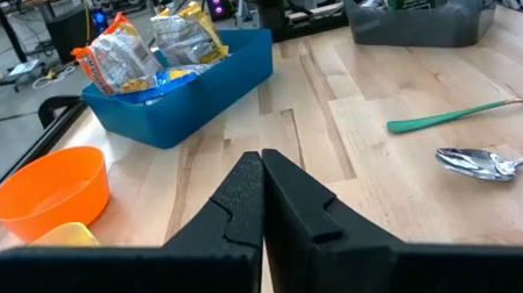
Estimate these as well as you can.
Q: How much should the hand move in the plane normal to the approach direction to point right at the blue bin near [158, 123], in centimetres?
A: left: 9.0 and down: 12.8
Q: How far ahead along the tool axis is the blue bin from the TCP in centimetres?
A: 32.5
